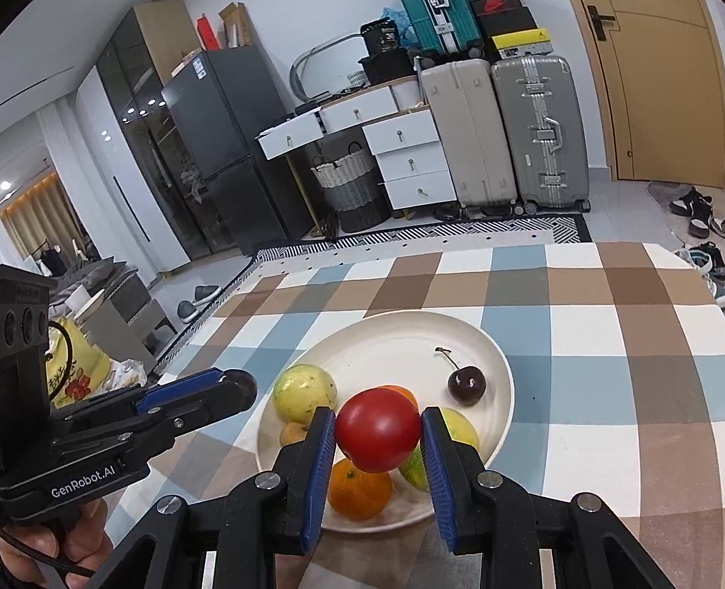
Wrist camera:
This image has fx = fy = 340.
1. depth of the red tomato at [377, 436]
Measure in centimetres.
10.9 cm
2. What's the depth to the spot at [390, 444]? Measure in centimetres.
10.8 cm
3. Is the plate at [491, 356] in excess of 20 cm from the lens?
yes
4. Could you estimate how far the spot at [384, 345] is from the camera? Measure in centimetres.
33.1 cm
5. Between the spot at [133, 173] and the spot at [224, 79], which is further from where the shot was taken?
the spot at [133, 173]
